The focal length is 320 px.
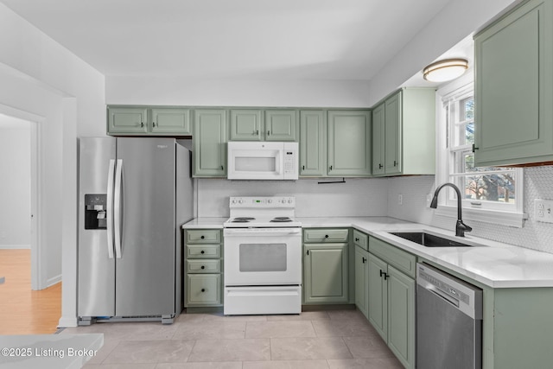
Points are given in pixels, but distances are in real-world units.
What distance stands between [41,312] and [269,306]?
2.28 metres

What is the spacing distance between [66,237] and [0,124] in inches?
162

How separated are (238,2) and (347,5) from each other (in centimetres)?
72

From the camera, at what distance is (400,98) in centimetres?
283

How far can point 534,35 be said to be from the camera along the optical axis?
1429 millimetres

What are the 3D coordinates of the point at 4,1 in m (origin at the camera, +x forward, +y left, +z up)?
(2.04, 1.76, 1.19)

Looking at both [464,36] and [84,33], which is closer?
[464,36]

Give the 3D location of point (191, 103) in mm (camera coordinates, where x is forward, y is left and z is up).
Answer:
(3469, 937, 894)

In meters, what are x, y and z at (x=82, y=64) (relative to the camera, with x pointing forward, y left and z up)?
(3.00, 1.85, 1.14)

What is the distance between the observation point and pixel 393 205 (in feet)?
12.2

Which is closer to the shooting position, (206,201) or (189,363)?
(189,363)

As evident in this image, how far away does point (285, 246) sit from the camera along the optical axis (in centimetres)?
310

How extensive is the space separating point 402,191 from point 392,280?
155 cm

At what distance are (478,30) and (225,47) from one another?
187 centimetres

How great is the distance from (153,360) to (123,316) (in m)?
0.78

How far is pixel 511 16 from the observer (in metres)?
1.56

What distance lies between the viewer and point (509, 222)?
1.97 meters

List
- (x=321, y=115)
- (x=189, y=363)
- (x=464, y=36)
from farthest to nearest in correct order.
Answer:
(x=321, y=115) > (x=189, y=363) > (x=464, y=36)

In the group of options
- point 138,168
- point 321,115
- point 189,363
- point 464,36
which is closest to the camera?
point 464,36

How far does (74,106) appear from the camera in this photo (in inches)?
115

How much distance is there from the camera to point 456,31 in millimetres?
1965

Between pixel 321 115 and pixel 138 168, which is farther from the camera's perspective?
pixel 321 115

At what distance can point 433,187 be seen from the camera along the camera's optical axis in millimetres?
2895
